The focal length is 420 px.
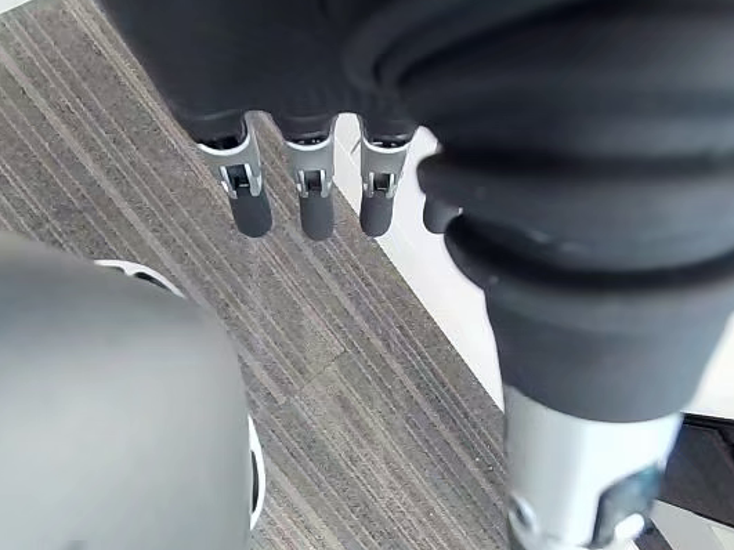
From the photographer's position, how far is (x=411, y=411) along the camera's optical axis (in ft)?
2.051

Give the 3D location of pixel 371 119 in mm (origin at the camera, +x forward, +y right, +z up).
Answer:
(114, 1, 43)

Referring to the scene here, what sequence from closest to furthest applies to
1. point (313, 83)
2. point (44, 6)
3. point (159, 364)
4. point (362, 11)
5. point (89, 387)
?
point (362, 11)
point (313, 83)
point (89, 387)
point (159, 364)
point (44, 6)

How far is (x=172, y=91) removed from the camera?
0.306 ft

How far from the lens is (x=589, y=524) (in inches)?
2.52

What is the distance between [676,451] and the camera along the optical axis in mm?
394

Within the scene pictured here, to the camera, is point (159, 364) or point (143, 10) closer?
point (143, 10)

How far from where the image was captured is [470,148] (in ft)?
0.203

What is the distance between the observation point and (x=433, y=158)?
7.0cm

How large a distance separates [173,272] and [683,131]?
2.003 ft

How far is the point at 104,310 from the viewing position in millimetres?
125

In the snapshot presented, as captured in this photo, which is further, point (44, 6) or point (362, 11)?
point (44, 6)

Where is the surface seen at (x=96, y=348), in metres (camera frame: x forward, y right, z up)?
(0.115, -0.072, -0.020)

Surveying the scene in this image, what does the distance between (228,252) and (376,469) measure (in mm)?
373

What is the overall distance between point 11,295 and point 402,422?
57.0cm

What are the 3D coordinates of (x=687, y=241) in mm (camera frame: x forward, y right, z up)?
(51, 40, 4)

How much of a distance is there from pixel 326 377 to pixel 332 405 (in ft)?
0.128

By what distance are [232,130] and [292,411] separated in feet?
1.686

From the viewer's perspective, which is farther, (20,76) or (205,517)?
(20,76)

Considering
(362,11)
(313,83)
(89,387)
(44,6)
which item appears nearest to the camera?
(362,11)

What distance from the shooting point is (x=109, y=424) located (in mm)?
110

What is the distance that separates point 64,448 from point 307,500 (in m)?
0.537

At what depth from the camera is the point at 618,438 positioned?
6.0cm
